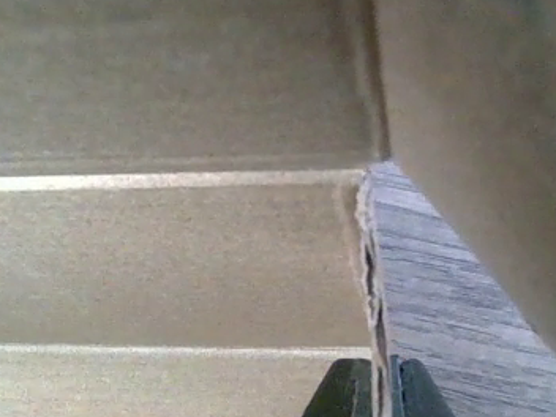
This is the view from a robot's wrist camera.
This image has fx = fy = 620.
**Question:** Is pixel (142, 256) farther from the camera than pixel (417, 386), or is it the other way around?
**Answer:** Pixel (142, 256)

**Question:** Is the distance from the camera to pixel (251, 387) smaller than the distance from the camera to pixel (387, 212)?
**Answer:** Yes

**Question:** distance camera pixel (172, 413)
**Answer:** 17.4 cm

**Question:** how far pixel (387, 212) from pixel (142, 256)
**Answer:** 7.8 cm

